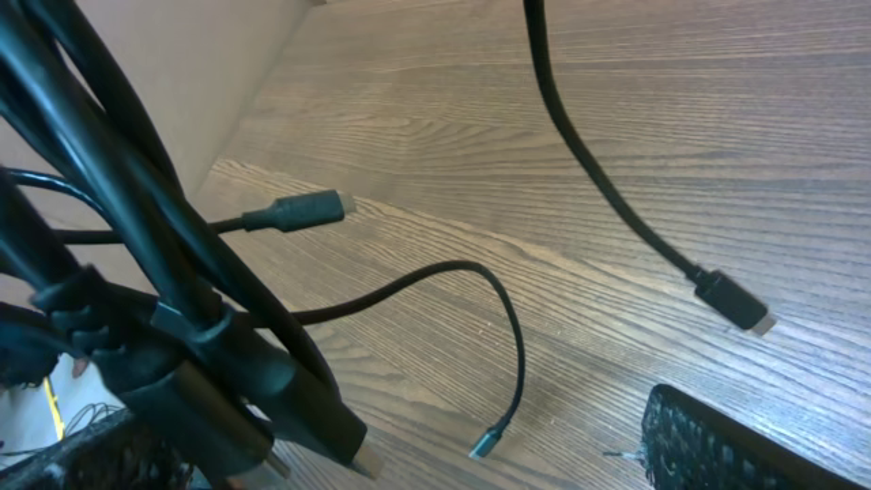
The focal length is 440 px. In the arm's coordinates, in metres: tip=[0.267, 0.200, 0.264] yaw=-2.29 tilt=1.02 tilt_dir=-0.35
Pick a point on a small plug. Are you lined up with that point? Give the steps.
Small plug: pixel (485, 444)
Going straight down, the gripper lands at: (635, 457)
Error right in the image ≈ -0.113 m
Error up in the image ≈ 0.011 m
Image right, in the arm's axes = (cos(yaw), sin(yaw)) = (cos(-2.29), sin(-2.29)) = (-0.659, -0.752)
Image up, in the arm's axes = (-sin(yaw), cos(yaw)) = (0.752, -0.659)
Move = error right · image right + error up · image up = -0.113 · (-0.659, -0.752) + 0.011 · (0.752, -0.659) = (0.083, 0.078) m
New position = tip + move = (0.267, 0.200) + (0.083, 0.078) = (0.350, 0.278) m
Distance to move = √(0.083² + 0.078²) = 0.114 m
Lined up (within 0.02 m)? 0.114 ≥ 0.02, so no
